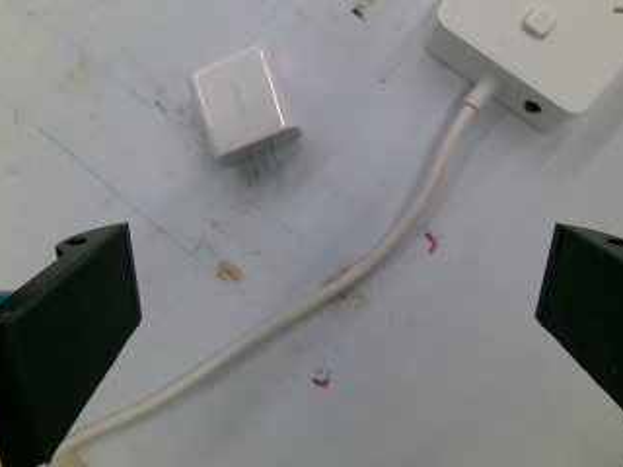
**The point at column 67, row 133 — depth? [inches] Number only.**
10.0

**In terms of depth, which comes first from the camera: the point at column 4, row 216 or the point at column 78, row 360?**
point at column 78, row 360

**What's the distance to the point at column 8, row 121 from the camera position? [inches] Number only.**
10.1

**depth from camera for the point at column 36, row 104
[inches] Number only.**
10.1

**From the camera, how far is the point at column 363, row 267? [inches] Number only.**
9.1

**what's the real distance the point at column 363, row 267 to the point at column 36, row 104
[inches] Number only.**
8.8

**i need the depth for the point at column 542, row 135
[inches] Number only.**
9.0

